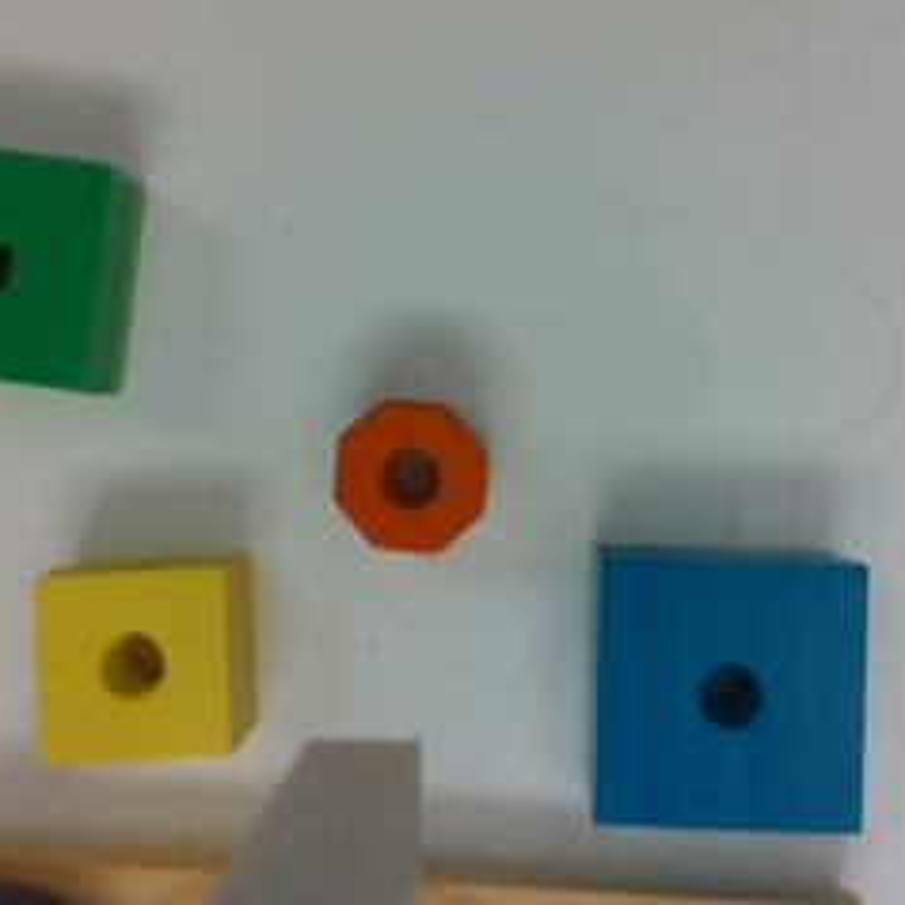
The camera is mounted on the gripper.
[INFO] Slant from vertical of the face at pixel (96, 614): 89 deg
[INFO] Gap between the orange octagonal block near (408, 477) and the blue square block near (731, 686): 1.3 inches
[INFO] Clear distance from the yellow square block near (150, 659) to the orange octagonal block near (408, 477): 1.3 inches
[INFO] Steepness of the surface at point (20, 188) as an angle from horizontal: 2 deg
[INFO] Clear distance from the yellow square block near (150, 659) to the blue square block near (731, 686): 3.6 inches
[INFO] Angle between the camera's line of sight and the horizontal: 87 deg
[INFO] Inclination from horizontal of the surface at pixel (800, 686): 1 deg
